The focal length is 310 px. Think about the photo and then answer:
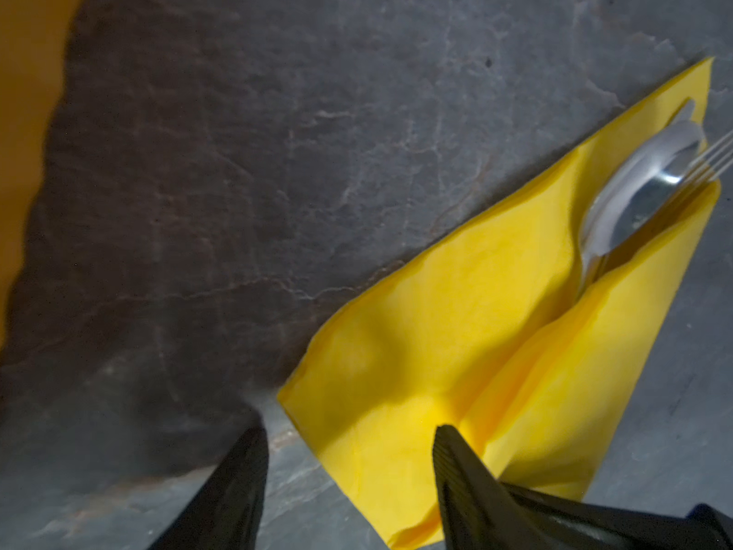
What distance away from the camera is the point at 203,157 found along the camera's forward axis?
0.069 metres

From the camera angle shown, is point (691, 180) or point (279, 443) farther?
point (691, 180)

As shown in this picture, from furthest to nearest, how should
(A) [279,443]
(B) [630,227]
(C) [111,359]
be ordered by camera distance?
(B) [630,227] → (A) [279,443] → (C) [111,359]

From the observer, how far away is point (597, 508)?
5.45 inches

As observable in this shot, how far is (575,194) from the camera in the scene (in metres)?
0.117

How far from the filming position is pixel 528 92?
0.330 feet

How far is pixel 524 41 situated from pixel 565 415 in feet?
0.436

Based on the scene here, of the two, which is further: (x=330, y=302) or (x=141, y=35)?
(x=330, y=302)

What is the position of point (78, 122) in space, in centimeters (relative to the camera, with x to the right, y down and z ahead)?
(-5.8, -2.9, 5.8)

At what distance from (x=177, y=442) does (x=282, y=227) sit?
2.59 inches

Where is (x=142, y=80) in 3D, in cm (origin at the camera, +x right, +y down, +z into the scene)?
(-4.7, -3.8, 6.0)

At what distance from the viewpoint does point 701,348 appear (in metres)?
0.208

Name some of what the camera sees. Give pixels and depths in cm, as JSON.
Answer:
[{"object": "spoon", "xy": [642, 200], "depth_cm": 11.4}]

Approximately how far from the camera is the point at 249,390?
0.296ft

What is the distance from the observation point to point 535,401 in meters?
0.126

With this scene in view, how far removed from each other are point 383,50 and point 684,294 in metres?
0.205

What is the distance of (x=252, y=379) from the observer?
0.089 meters

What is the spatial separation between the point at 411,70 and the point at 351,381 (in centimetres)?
8.4
